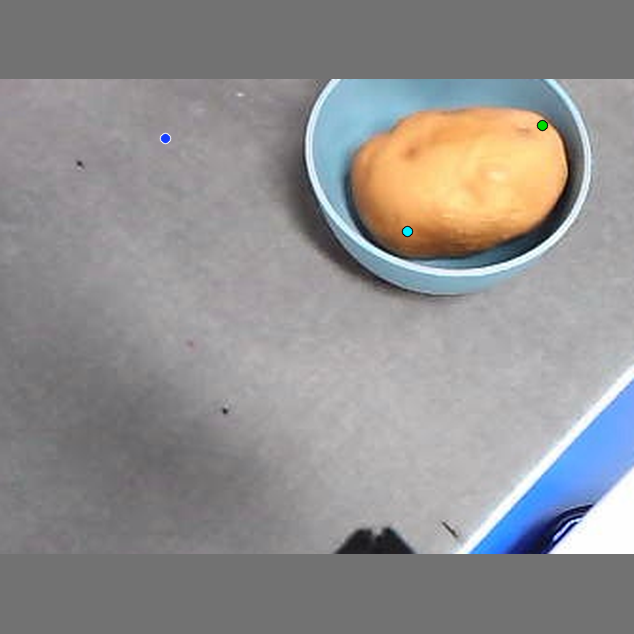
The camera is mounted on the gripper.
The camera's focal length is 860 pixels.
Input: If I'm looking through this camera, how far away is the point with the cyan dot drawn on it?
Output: From the viewpoint of this photo, the point with the cyan dot drawn on it is 36.9 centimeters away.
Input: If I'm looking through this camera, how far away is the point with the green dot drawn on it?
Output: The point with the green dot drawn on it is at a depth of 36.3 centimeters.
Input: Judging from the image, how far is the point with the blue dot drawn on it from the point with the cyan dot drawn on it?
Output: The 3D distance between the point with the blue dot drawn on it and the point with the cyan dot drawn on it comes to 13.8 centimeters.
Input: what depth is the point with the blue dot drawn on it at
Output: The camera is separated from the point with the blue dot drawn on it by 43.3 centimeters.
